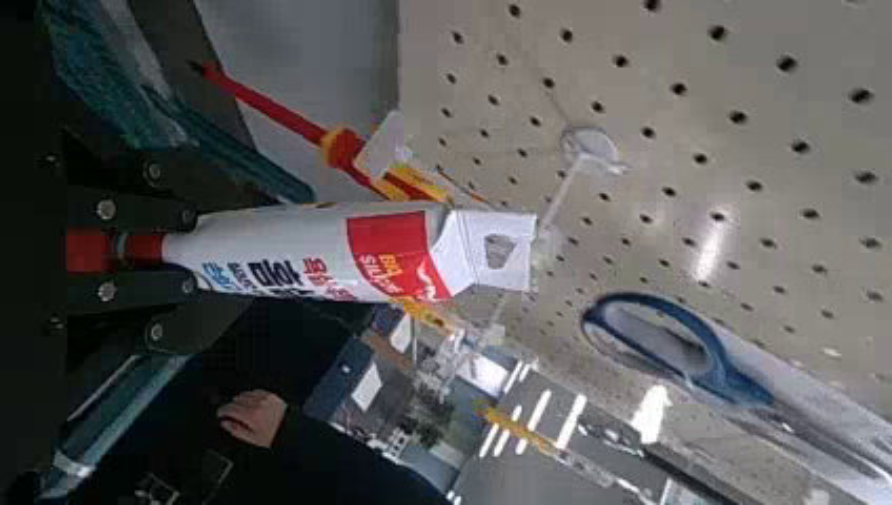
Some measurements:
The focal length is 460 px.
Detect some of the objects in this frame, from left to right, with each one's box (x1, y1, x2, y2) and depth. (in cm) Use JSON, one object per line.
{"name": "red and yellow screwdriver", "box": [189, 61, 452, 202], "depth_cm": 24.2}
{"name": "white pegboard", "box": [400, 0, 892, 503], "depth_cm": 22.9}
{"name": "white pegboard hook", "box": [539, 126, 627, 229], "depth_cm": 26.0}
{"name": "blue-handled scissors", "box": [581, 292, 892, 486], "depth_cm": 20.6}

